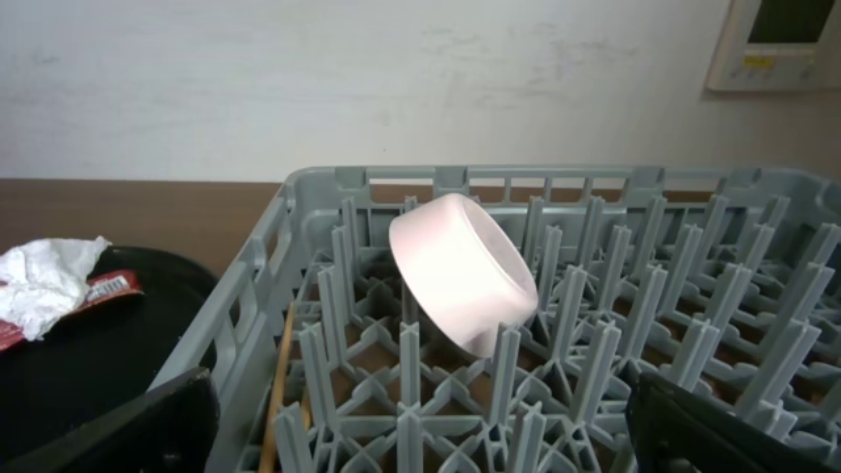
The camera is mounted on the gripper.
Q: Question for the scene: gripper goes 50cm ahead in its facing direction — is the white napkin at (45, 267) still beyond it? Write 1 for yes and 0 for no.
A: 0
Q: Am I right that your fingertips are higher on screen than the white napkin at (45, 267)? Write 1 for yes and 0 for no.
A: 0.
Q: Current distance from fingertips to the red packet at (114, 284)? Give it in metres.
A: Distance is 0.415m.
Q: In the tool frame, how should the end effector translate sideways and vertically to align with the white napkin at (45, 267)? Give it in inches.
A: Move 13.1in left and 4.4in down.
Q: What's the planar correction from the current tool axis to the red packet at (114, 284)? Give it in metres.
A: You'd move 0.286m left and 0.136m down.
